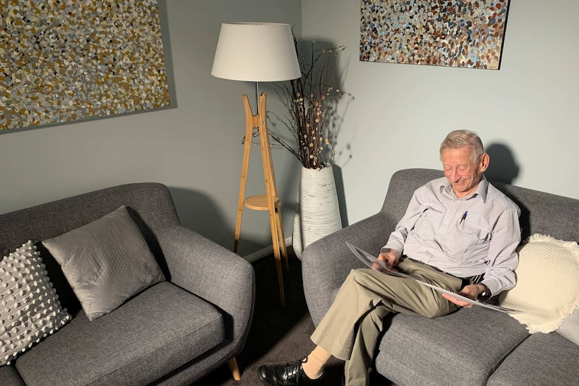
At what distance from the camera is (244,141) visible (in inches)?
111

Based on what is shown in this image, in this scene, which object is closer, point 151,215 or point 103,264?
point 103,264

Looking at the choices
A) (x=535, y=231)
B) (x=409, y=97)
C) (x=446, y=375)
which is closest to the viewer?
(x=446, y=375)

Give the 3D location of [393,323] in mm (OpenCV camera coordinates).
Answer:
(414, 519, 1865)

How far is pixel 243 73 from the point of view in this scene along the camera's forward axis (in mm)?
2205

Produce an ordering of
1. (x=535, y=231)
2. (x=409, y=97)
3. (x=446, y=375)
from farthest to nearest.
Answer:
(x=409, y=97) > (x=535, y=231) > (x=446, y=375)

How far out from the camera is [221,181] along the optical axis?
2.95 metres

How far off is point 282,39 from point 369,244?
109 cm

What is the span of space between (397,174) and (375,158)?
44 cm

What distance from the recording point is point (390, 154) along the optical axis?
283 centimetres

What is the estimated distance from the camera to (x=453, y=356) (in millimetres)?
1677

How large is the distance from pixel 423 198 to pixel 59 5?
1.85 meters

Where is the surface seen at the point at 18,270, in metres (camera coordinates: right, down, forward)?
(-1.03, 0.30, 1.79)

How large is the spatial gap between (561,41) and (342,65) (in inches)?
48.9

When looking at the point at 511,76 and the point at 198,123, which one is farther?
the point at 198,123

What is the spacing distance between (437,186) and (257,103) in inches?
39.7

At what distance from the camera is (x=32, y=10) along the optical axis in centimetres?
200

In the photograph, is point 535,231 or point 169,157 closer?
point 535,231

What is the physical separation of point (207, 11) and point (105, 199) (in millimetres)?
1179

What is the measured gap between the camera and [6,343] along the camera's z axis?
169cm

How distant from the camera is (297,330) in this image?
2498 mm

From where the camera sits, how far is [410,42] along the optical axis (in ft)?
8.30

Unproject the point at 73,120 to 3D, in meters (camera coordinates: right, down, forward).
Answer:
(-1.03, -0.35, 2.24)
